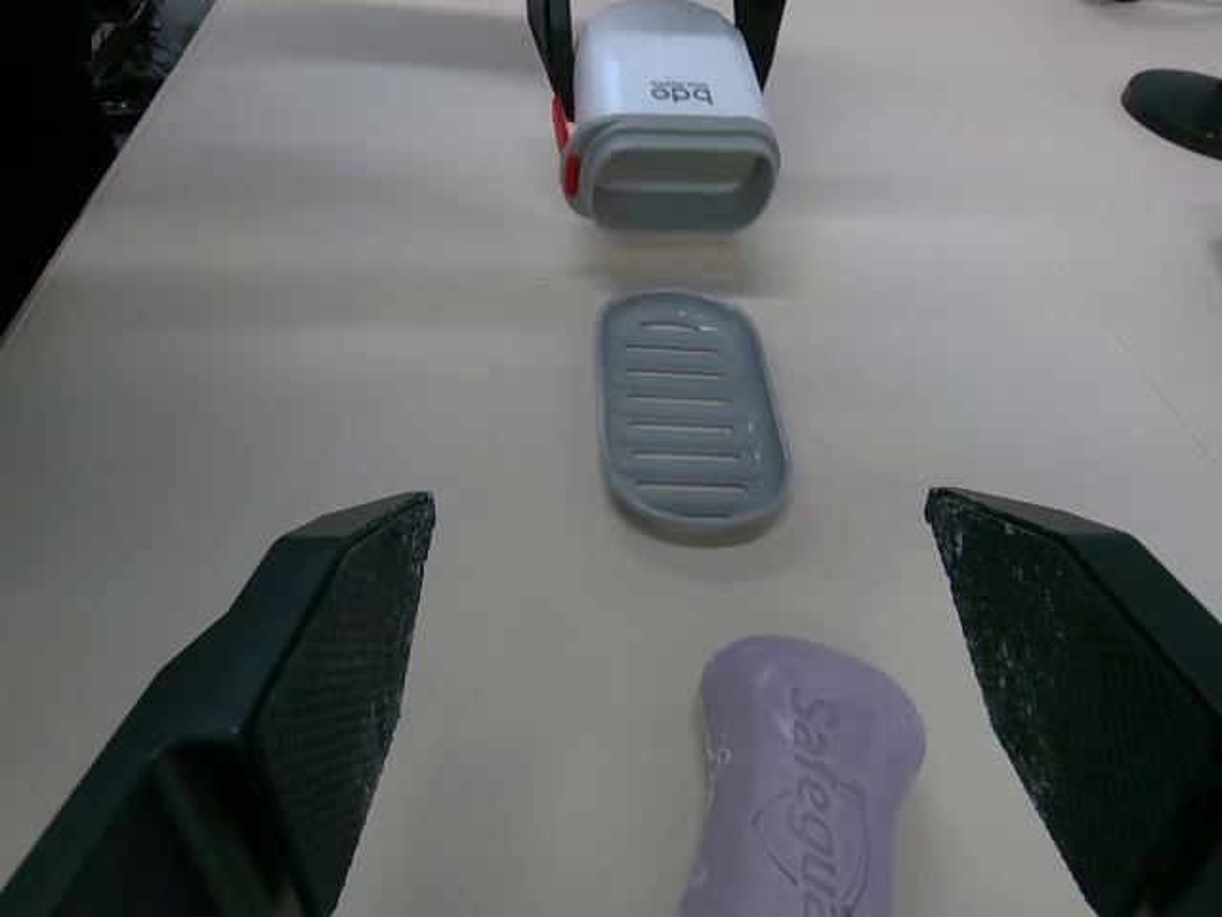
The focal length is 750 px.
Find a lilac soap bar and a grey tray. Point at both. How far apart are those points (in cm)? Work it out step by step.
Lilac soap bar: pixel (816, 740), depth ≈ 14.5 cm
Grey tray: pixel (690, 421), depth ≈ 22.7 cm
Difference in the image plane ≈ 6.9 cm
Depth difference = 22.7 - 14.5 = 8.2 cm
Distance = √(difference in the image plane² + depth difference²) = √(6.9² + 8.2²) = 10.7 cm
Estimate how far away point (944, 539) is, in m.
0.10
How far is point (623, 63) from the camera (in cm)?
24.9
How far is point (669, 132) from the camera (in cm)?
23.8
